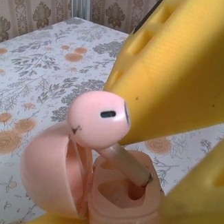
Q: Depth of the surface at 72,35 from the viewer? Use centimeters. Answer in a sentence.
A: From the lens, the surface at 72,35 is about 70.2 centimetres away.
Q: How far would I have to move to get from the surface at 121,61 to the surface at 7,45 in a straight line? Use centimeters. Answer in a sentence.
A: From the surface at 121,61 to the surface at 7,45 it is 60.3 centimetres.
Q: From this vantage point, how far off is the surface at 94,79? Use centimeters. Answer in a sentence.
A: The distance between the camera and the surface at 94,79 comes out to 53.9 centimetres.
Q: Does the surface at 74,50 appear deeper in the image than the surface at 121,61? Yes or no?
A: Yes
